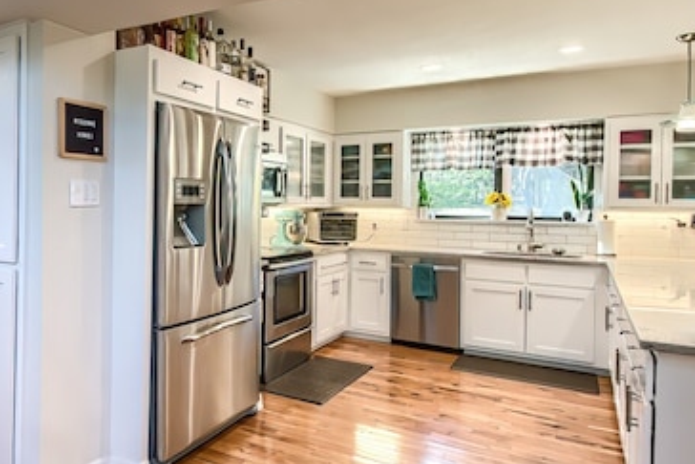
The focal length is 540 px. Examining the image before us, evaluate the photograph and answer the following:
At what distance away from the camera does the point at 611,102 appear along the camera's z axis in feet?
16.2

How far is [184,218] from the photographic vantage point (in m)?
2.69

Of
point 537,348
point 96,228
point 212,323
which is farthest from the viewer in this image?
point 537,348

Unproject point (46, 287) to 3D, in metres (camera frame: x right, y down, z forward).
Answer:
(-1.29, 0.24, 2.16)

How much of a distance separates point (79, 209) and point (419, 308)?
11.3 ft

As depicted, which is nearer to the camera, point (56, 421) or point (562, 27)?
point (56, 421)

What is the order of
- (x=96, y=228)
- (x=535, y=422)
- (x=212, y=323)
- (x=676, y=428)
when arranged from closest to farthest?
(x=676, y=428)
(x=96, y=228)
(x=212, y=323)
(x=535, y=422)

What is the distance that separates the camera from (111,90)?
7.97 feet

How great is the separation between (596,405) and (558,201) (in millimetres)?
2003

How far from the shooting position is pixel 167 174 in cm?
246

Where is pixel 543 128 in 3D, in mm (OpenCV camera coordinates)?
(1689, -941, 5205)

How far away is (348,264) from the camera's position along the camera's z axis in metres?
5.31

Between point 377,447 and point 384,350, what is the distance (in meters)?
1.98

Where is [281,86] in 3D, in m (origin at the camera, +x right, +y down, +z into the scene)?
(-0.60, -1.28, 4.67)

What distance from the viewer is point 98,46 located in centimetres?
234

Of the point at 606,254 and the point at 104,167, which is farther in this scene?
the point at 606,254

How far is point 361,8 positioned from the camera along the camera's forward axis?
125 inches

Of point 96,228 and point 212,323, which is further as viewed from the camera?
point 212,323

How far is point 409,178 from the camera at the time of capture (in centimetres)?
556

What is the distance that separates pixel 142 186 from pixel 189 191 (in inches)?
10.5

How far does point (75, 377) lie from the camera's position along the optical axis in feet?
7.69

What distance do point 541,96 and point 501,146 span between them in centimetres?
54

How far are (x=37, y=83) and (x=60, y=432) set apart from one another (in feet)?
5.03
